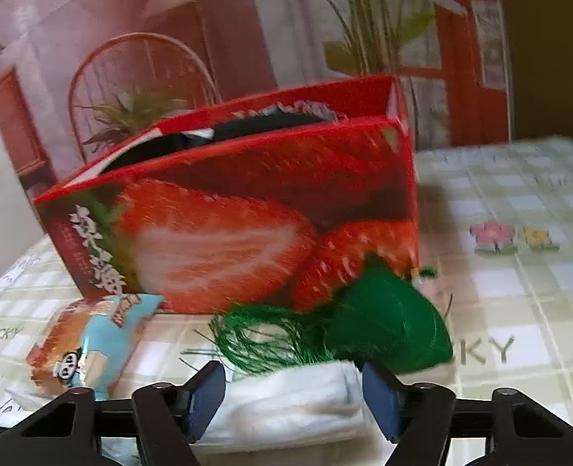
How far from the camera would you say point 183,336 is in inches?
11.14

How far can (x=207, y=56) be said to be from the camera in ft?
2.112

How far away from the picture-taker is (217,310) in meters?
0.293

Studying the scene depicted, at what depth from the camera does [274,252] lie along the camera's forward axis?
0.249 metres

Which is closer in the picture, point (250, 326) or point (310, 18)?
point (250, 326)

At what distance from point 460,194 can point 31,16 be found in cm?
100.9

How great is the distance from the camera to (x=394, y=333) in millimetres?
173

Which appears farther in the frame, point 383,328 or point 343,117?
point 343,117

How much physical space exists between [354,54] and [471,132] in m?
0.237

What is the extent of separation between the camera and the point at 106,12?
632mm

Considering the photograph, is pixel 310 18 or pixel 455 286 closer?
pixel 455 286

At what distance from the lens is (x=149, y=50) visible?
661mm

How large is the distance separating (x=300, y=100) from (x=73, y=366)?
1.152 ft

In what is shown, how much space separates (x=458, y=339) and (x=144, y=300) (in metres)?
0.235

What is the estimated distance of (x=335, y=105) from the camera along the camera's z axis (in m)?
0.408

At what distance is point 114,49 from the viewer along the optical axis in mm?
675

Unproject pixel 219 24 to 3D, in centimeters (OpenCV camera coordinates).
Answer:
(-12.0, -38.4, 60.4)

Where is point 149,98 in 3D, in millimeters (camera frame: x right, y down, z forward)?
(-285, -287, 719)

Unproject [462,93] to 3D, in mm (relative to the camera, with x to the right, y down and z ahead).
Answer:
(289, -239, 549)

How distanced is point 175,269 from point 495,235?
27.4 cm

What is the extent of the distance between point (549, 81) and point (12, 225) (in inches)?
58.31

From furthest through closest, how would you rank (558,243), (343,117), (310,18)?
(310,18) > (343,117) > (558,243)

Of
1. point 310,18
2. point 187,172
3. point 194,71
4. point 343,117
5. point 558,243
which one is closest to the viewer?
point 187,172
